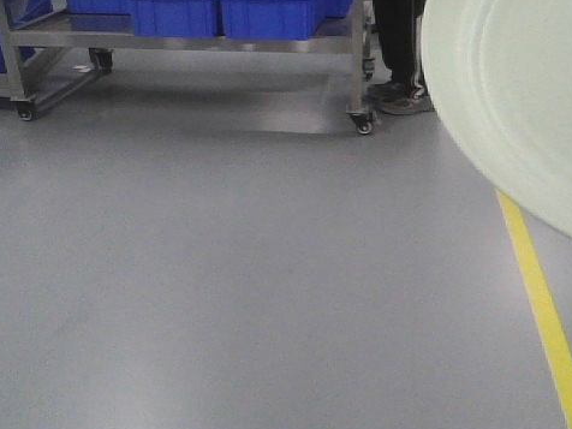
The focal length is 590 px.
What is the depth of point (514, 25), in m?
0.28
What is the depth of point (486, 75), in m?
0.27
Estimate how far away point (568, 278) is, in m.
1.49
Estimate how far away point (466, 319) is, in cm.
138.3
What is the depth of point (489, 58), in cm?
27.3
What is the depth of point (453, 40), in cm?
27.5
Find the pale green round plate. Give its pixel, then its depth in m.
(558, 27), 0.269 m
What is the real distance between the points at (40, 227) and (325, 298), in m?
0.92
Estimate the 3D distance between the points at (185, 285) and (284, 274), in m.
0.26
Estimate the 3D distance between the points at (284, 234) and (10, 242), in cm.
80.4
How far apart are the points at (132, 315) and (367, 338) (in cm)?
57.5
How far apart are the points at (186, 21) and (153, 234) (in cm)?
91.0
